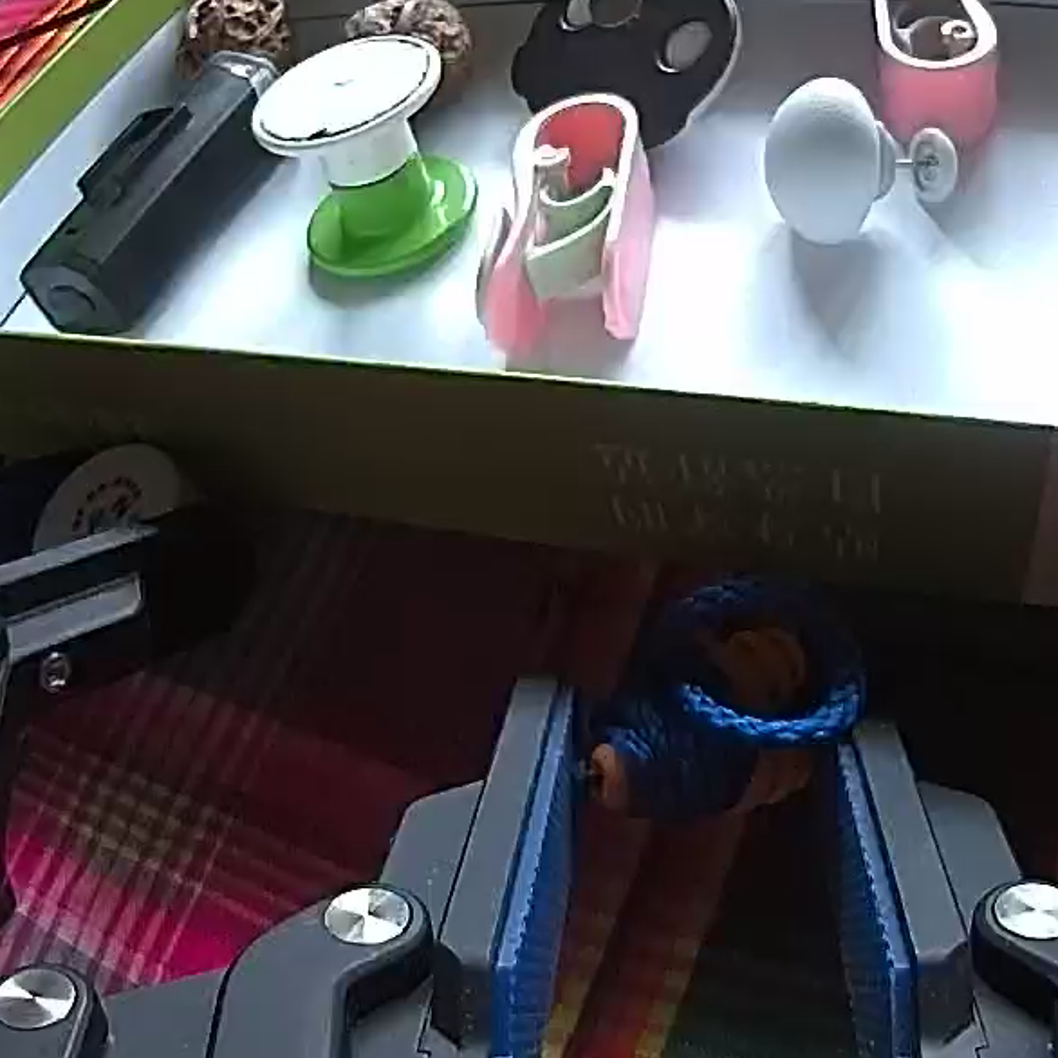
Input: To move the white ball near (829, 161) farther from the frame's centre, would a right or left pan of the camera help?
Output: left
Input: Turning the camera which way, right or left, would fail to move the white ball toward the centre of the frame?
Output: left
